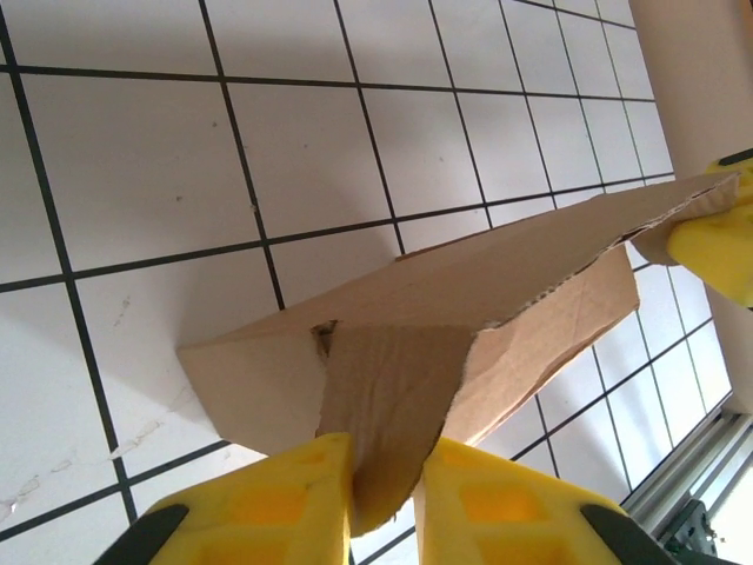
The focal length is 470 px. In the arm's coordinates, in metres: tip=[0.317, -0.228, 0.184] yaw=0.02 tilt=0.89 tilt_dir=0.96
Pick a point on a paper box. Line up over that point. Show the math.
Paper box: at (471, 306)
Spot straight below the gripper: (174, 415)
Gap right in the picture ~ 0.006 m
Gap up in the picture ~ 0.028 m
Picture right, in the arm's axes = (cos(yaw), sin(yaw)) = (cos(0.02), sin(0.02)) = (1.000, 0.020)
Picture up, in the arm's axes = (-sin(yaw), cos(yaw)) = (-0.020, 1.000)
Move = gap right * picture right + gap up * picture up = 0.006 * (1.000, 0.020) + 0.028 * (-0.020, 1.000) = (0.005, 0.028) m
Goal = tip + move = (0.317, -0.228) + (0.005, 0.028) = (0.322, -0.200) m
Length of the move = sqrt(0.005**2 + 0.028**2) = 0.028 m
Lined up already (within 0.02 m)? 0.028 >= 0.02, so no
